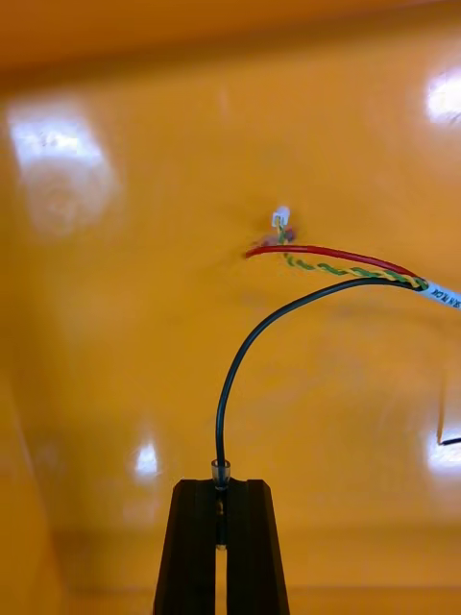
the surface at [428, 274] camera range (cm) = 15.7
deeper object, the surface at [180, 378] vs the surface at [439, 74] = surface at [180, 378]
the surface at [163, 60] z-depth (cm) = 14.4
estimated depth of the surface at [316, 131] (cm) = 14.6
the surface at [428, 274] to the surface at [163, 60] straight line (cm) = 13.6
